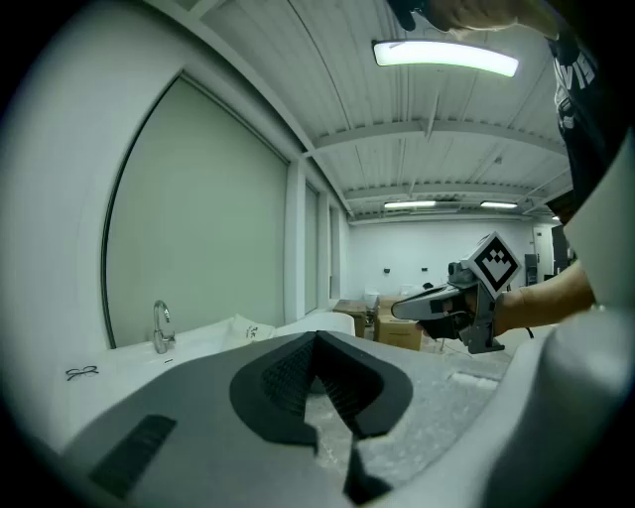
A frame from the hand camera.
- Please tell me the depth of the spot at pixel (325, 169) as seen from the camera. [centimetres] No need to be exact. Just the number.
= 222
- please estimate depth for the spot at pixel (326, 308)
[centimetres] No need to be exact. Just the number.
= 256
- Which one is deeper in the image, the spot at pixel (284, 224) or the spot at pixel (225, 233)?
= spot at pixel (284, 224)
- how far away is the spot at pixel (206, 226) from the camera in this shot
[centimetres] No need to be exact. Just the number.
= 90
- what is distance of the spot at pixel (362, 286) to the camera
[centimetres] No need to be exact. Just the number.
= 447
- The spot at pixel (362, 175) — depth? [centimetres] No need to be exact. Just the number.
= 268
